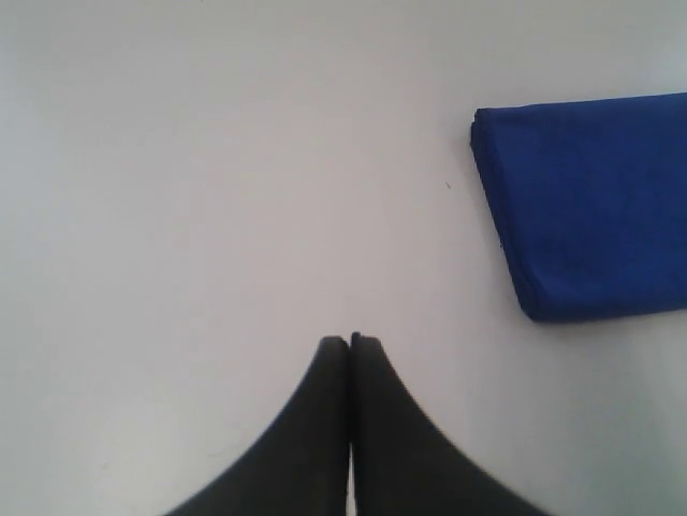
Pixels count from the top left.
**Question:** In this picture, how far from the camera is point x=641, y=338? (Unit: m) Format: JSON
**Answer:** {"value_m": 0.339}

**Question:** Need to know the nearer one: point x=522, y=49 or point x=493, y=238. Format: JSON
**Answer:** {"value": "point x=493, y=238"}

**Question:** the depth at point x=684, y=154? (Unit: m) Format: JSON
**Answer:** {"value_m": 0.393}

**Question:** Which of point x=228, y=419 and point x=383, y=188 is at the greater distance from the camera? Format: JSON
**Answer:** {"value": "point x=383, y=188"}

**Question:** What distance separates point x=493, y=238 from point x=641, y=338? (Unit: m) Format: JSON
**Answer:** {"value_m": 0.111}

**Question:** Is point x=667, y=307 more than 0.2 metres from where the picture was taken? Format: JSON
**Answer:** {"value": true}

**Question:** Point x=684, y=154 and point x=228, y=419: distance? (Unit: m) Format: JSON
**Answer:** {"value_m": 0.368}

